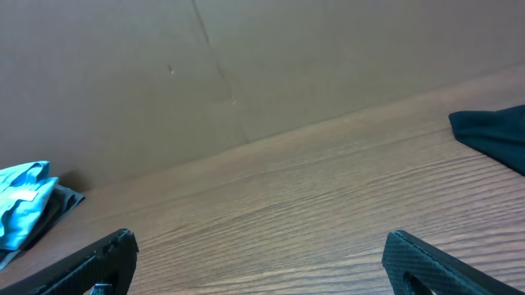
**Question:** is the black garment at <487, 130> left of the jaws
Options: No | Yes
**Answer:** No

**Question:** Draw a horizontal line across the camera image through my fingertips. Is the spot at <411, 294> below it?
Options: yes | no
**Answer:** yes

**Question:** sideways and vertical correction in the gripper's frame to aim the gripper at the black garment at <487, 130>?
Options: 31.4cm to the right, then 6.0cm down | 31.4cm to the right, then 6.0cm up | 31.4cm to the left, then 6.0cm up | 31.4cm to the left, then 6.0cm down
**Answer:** 31.4cm to the right, then 6.0cm down

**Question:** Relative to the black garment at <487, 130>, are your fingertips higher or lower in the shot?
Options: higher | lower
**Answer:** lower

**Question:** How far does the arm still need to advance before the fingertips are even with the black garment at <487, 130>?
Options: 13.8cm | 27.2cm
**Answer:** 27.2cm

